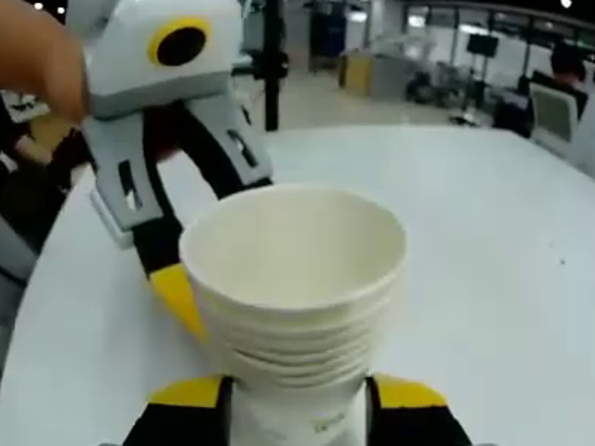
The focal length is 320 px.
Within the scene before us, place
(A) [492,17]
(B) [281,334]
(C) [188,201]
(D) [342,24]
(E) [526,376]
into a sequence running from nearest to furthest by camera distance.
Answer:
1. (B) [281,334]
2. (E) [526,376]
3. (C) [188,201]
4. (A) [492,17]
5. (D) [342,24]

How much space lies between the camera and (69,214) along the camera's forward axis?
1.130ft

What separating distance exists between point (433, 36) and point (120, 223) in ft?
22.221

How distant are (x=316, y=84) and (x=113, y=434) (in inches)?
247.17

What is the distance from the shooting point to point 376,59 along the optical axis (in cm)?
467.4

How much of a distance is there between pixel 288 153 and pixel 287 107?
13.263 feet

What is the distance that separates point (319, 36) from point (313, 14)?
515 mm

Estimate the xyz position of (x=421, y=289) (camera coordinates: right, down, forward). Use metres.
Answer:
(0.110, 0.058, 0.261)

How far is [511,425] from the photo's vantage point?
14.5 cm

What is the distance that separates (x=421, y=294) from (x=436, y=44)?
654.7 centimetres

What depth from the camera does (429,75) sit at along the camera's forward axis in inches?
197.46

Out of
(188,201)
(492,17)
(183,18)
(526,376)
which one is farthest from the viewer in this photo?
(492,17)

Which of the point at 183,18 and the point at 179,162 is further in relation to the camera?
the point at 179,162

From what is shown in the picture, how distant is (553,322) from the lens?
0.219 m

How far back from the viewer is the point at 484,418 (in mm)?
154

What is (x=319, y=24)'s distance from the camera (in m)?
5.552

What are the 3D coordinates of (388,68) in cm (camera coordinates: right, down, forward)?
(155.3, -265.6, 480.3)

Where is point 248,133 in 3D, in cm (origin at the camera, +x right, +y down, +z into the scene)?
(-2.7, -4.9, 16.8)

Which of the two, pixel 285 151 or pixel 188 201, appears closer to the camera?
pixel 188 201

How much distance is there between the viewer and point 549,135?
4.711 feet

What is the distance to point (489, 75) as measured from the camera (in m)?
4.610

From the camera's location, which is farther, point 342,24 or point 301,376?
point 342,24

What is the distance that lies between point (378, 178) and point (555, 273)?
280mm
